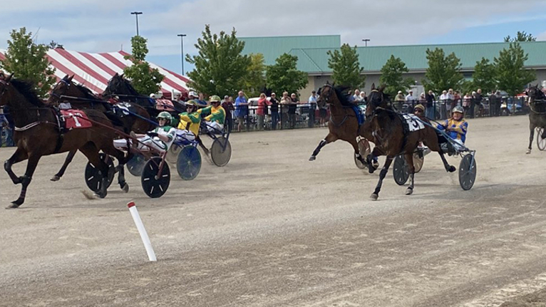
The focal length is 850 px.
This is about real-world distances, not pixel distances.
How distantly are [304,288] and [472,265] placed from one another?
76.8 inches

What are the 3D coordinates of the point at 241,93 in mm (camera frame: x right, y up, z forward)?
(-1146, 2211, 31330)

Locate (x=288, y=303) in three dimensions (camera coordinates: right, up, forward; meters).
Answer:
(0.12, -1.20, 6.81)

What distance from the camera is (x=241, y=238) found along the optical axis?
9.86 meters

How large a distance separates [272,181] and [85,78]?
21155 millimetres

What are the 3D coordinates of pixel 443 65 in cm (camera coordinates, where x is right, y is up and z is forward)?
(1062, 553, 5347)

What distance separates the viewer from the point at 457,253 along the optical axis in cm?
888

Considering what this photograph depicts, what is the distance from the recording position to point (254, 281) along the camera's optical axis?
7.61 metres

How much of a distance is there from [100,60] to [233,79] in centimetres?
616

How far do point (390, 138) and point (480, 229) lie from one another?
3.35 metres

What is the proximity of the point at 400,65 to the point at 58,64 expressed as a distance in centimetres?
2586

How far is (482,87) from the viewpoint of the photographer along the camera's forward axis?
55.2 meters

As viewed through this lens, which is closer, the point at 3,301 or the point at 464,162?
the point at 3,301

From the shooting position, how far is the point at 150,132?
602 inches

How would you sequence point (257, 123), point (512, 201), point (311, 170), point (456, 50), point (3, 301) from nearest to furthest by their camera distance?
1. point (3, 301)
2. point (512, 201)
3. point (311, 170)
4. point (257, 123)
5. point (456, 50)

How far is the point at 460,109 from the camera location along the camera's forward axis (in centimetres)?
1629

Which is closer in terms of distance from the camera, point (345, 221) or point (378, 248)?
point (378, 248)

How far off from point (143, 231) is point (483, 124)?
30.0 m

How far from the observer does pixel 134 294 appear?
7.11 m

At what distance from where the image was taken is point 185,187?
1504cm

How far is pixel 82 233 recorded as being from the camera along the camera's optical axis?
1021cm

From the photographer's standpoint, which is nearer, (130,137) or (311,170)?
(130,137)

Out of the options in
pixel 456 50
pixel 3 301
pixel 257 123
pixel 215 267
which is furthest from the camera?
pixel 456 50
